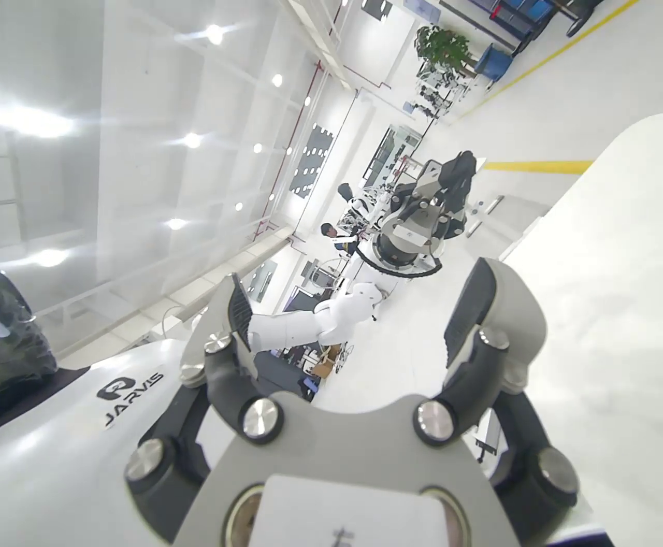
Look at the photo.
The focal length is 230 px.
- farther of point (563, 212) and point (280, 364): point (280, 364)
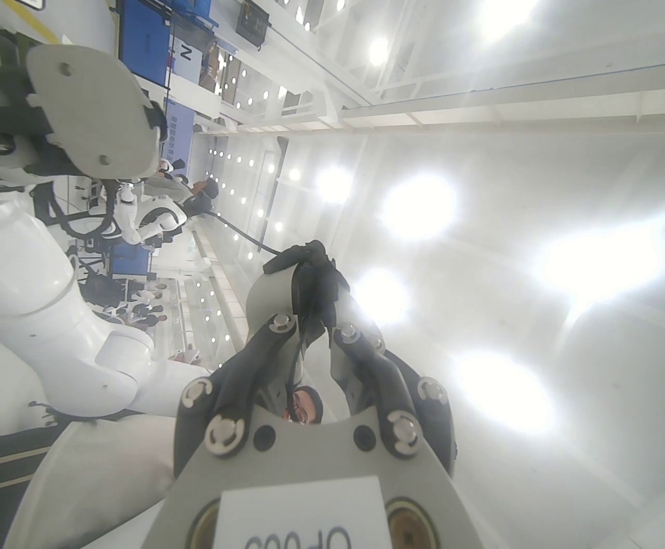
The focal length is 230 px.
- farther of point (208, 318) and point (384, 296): point (208, 318)
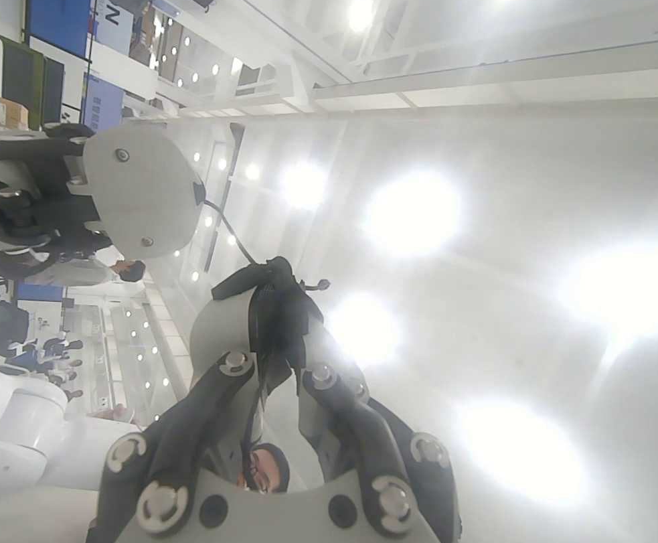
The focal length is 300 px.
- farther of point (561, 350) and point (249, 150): point (249, 150)
